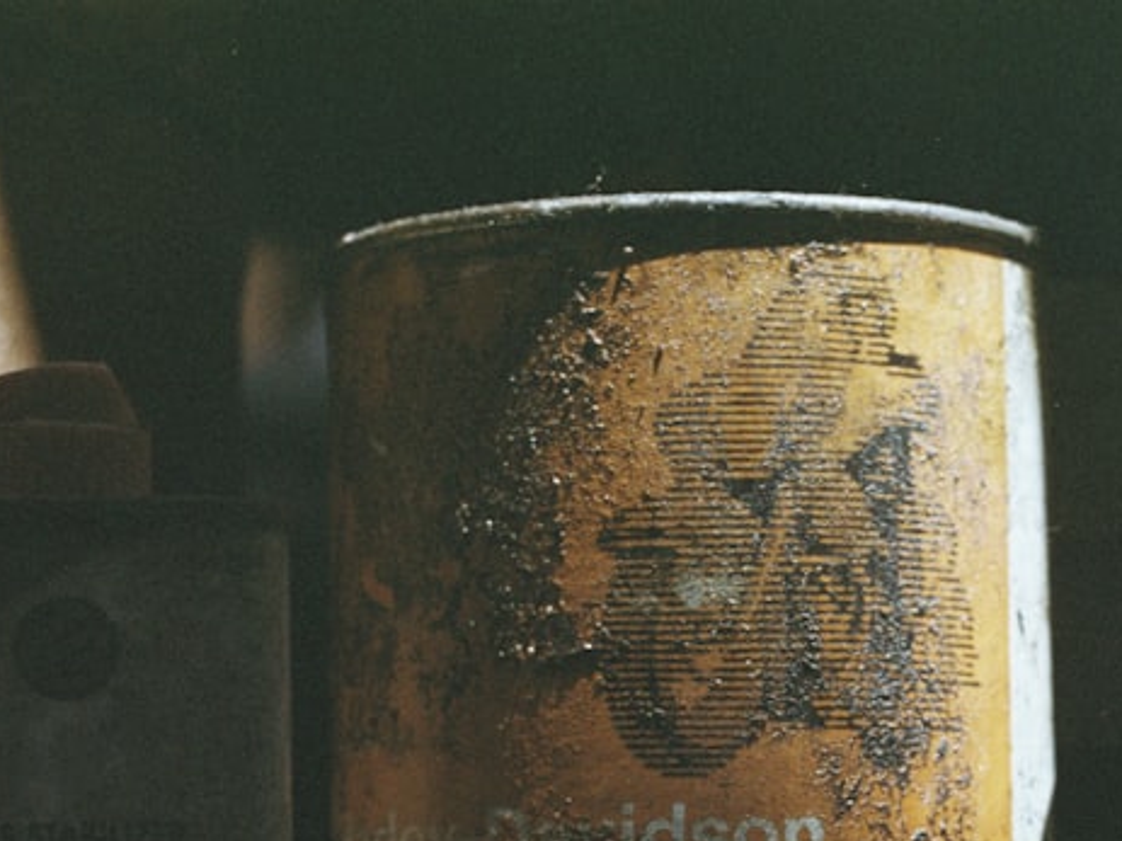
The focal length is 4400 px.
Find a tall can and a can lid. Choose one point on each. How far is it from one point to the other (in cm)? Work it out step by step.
Tall can: pixel (689, 740), depth ~ 59.5 cm
Can lid: pixel (713, 221), depth ~ 60.0 cm
Difference in the image plane ~ 7.1 cm
Depth difference = 60.0 - 59.5 = 0.5 cm
Total distance = sqrt(difference in the image plane**2 + depth difference**2) = sqrt(7.1**2 + 0.5**2) = 7.1 cm
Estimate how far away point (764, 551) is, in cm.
59.5
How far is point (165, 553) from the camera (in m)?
0.549
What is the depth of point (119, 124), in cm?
65.1
